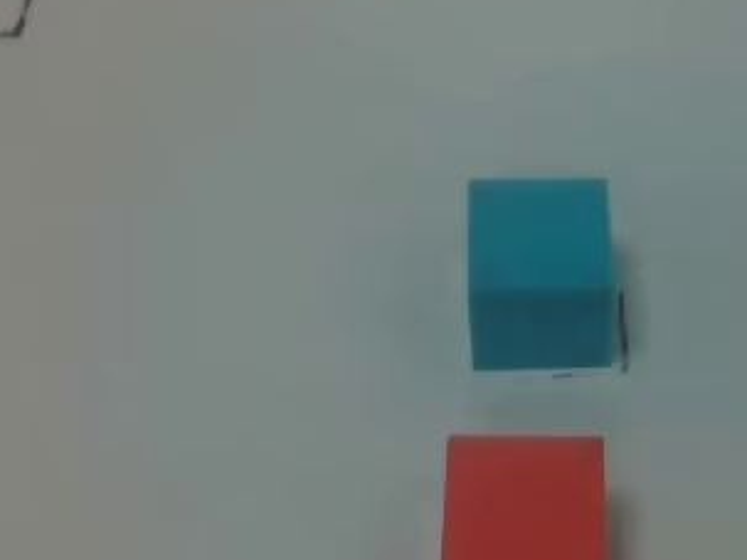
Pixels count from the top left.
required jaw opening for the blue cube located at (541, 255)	40 millimetres
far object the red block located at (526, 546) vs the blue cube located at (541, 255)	The blue cube
